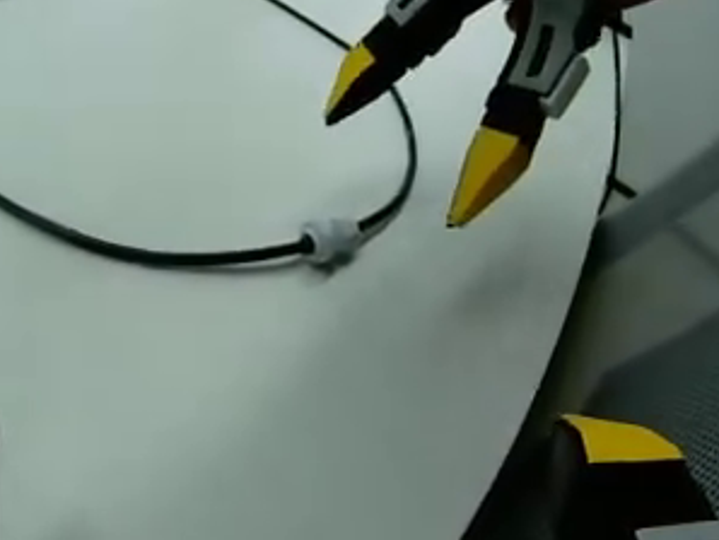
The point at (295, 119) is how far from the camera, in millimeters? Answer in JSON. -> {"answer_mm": 363}
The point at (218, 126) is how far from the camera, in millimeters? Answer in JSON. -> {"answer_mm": 326}
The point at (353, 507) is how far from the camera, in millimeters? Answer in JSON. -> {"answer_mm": 187}
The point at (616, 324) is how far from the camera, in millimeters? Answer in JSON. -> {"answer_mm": 327}
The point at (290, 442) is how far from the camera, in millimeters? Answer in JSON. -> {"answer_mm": 197}
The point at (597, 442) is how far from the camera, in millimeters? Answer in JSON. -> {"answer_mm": 97}
